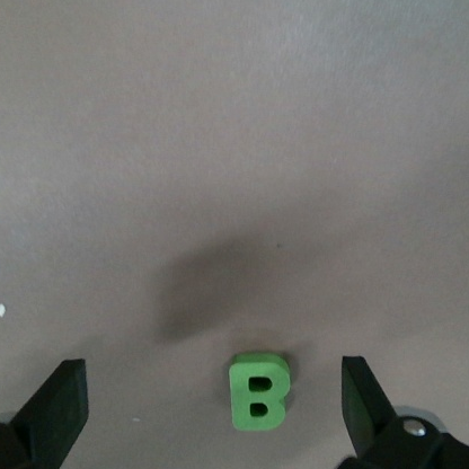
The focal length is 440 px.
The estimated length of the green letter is 3.3 cm.
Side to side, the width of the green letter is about 2.3 cm.
